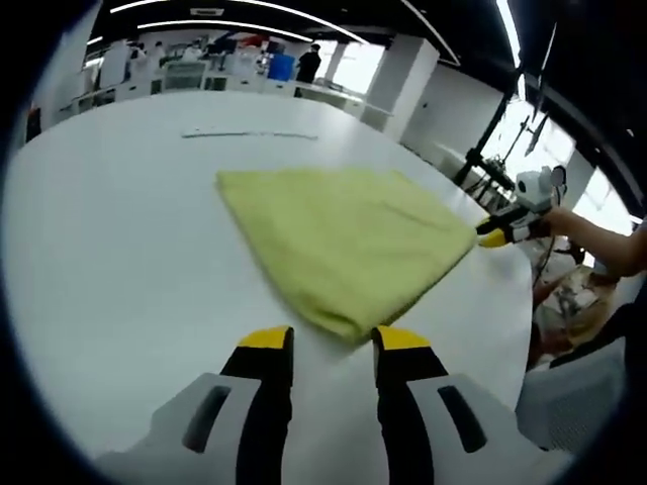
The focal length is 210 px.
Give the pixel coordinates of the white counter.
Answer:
(111, 252)

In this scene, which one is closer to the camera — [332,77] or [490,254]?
[490,254]

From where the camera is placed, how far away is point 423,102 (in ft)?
12.849

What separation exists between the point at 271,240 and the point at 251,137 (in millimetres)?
259

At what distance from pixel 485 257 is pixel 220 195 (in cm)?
40.9

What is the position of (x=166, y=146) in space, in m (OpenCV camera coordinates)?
(-0.254, -0.140, 0.233)

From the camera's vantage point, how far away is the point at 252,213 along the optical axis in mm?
188

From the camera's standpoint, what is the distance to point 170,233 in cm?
14.0

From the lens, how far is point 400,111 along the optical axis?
11.883ft

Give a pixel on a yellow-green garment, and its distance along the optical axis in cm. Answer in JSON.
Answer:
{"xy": [349, 237], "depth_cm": 20.7}

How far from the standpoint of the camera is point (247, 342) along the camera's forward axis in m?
0.084

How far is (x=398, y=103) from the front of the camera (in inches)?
134.86

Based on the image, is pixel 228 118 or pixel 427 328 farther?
pixel 228 118

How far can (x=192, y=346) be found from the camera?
9.3cm

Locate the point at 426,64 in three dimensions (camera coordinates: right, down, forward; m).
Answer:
(1.883, -3.487, 2.941)

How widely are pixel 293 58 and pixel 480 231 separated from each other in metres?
2.741

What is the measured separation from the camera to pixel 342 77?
14.994ft

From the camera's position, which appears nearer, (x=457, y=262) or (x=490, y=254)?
(x=457, y=262)

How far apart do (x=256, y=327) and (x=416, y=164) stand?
0.621 meters
